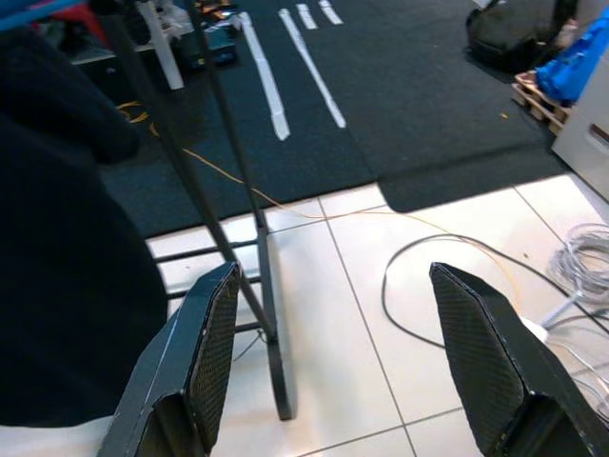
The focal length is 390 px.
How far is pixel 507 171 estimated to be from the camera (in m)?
1.17

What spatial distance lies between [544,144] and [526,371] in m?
1.39

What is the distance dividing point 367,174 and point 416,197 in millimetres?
165

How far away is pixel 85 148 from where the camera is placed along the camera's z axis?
0.43 m

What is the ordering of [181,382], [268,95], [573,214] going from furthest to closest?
1. [268,95]
2. [573,214]
3. [181,382]

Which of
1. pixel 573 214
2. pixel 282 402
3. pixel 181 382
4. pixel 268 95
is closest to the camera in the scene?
pixel 181 382

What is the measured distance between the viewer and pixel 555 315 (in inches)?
33.97

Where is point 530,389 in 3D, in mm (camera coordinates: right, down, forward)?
(39, 29, 66)

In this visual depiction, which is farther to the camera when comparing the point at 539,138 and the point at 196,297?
the point at 539,138

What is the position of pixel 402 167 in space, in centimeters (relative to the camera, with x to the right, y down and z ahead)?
(30.2, -17.0, 120.6)

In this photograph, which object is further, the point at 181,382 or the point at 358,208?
the point at 358,208

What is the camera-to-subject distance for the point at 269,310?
2.598 ft

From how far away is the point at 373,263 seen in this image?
1003 mm

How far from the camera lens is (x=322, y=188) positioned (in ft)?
3.85

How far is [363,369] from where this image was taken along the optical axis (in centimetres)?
83.3

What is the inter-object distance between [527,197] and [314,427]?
33.49 inches

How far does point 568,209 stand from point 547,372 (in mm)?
1207

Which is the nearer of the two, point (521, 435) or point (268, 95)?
point (521, 435)

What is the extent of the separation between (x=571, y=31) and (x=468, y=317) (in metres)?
1.76

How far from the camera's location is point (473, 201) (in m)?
1.11

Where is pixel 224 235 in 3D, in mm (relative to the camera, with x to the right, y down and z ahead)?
(-105, 18, 499)

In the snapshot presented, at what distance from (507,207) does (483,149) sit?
0.788 feet

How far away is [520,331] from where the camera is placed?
0.08m
